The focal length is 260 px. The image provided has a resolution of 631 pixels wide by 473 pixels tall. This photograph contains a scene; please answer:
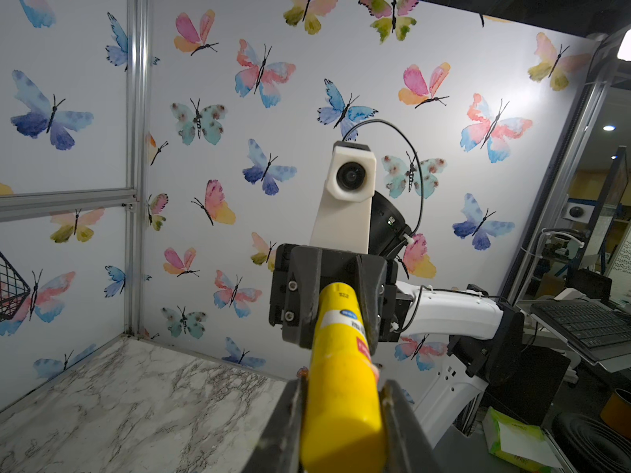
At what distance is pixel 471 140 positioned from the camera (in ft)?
1.935

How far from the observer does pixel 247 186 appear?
708mm

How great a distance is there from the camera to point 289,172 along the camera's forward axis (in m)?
0.680

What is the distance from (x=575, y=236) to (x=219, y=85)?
2.635ft

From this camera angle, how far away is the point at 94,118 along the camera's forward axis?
61.5 centimetres

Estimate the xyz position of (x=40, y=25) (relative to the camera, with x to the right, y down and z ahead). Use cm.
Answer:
(-46.4, -33.5, 49.8)

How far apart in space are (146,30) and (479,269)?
0.964 m

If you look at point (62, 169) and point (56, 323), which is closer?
point (62, 169)

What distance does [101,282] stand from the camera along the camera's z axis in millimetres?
721

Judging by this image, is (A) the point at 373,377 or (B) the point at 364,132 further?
(B) the point at 364,132

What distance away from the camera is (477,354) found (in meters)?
0.381

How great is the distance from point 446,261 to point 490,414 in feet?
1.515

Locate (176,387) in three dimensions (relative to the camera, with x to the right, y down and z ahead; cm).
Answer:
(-34.6, 35.5, 69.0)

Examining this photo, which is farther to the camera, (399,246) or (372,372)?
(399,246)

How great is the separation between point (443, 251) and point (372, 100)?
387 millimetres

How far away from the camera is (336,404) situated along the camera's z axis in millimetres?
74

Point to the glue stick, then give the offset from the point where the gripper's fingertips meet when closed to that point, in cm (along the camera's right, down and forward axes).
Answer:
(342, 368), offset (0.1, -1.1, -0.6)

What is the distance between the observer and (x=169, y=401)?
25.61 inches
